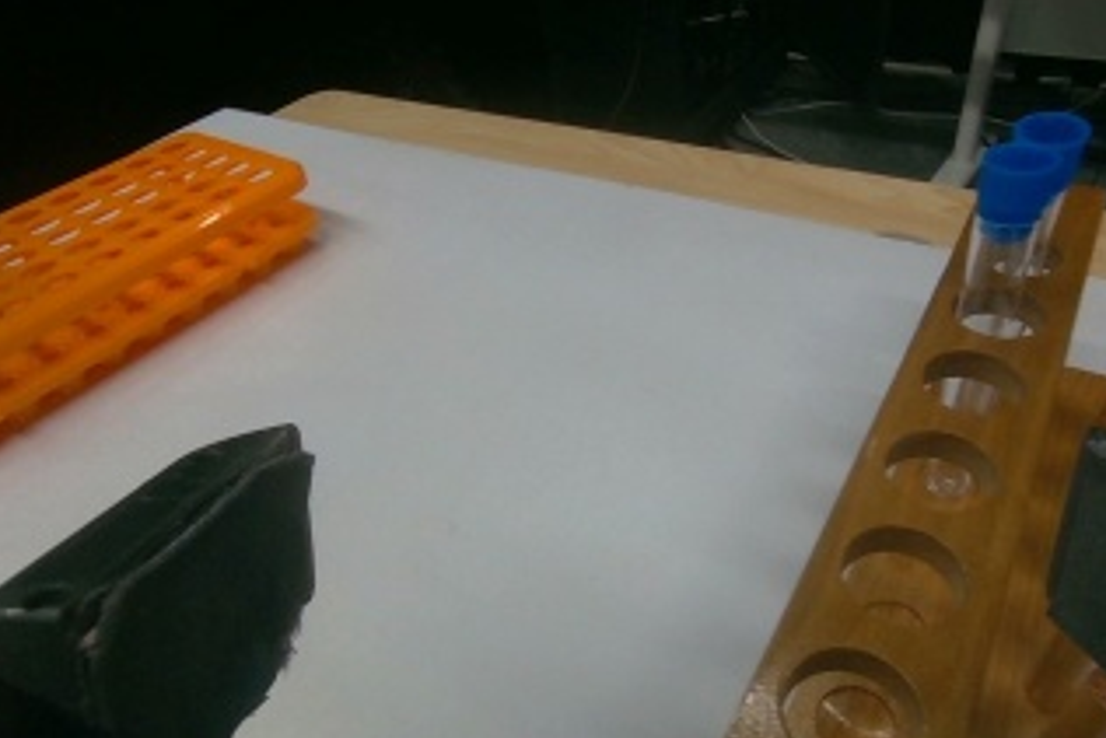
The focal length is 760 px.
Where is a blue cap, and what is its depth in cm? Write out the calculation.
Pixel: (1020, 166)
Endpoints: (982, 178), (1050, 192)
Size in the image = sqrt((1050 - 982)**2 + (192 - 178)**2) = 69 px
Actual size ~ 1.5 cm
Distance from the camera = focal length * actual size / size in the image = 760 * 1.5 / 69 = 16.5 cm
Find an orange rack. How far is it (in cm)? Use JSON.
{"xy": [15, 309], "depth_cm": 33.7}
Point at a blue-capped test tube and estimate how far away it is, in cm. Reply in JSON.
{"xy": [1058, 131], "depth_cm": 18.5}
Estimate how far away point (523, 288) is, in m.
0.38
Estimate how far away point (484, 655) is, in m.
0.24
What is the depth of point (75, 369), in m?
0.35
